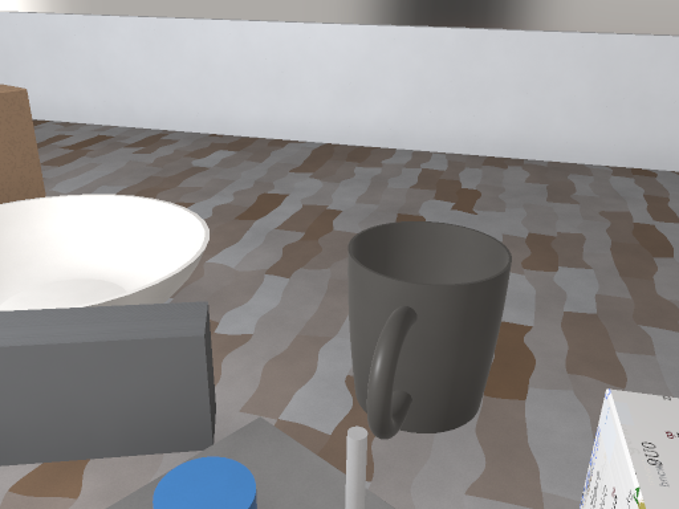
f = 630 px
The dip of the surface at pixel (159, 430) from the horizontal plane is 90°.
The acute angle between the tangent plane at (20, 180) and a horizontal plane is 90°.
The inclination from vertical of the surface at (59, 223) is 36°.
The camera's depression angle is 24°.
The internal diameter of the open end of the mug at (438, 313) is 2.9 inches.
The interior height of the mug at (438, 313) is 3.0 inches.
